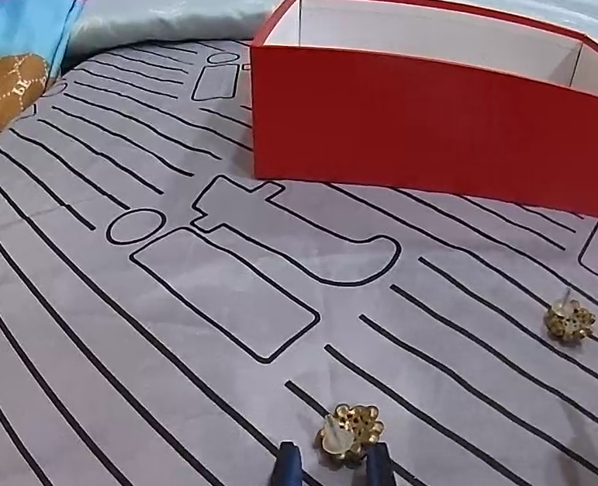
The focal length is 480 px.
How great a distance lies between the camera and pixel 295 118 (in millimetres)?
204

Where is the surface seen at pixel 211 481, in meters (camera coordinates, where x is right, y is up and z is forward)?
(-0.025, -0.063, 0.115)

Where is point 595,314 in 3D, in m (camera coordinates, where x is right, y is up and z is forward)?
(0.119, -0.024, 0.164)

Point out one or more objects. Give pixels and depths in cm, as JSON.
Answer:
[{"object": "gold flower earring", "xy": [349, 435], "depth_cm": 12.2}, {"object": "striped grey bedspread", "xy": [99, 411], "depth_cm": 13.0}]

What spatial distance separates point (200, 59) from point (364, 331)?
30.5 cm

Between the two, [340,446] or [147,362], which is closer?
[340,446]

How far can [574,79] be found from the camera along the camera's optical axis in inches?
12.98

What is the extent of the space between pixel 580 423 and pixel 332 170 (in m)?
0.149

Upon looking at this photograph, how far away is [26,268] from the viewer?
17.8 centimetres

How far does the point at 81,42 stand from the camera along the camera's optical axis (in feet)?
1.299

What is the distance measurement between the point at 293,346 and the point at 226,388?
0.026 m

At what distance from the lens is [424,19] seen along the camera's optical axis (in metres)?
0.326

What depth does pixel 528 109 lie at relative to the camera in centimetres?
18.4

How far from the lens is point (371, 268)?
7.04 inches

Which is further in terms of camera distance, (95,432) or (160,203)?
(160,203)

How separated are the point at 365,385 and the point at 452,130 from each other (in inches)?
4.69

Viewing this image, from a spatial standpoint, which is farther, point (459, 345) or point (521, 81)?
point (521, 81)

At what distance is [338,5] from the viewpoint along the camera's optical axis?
328mm
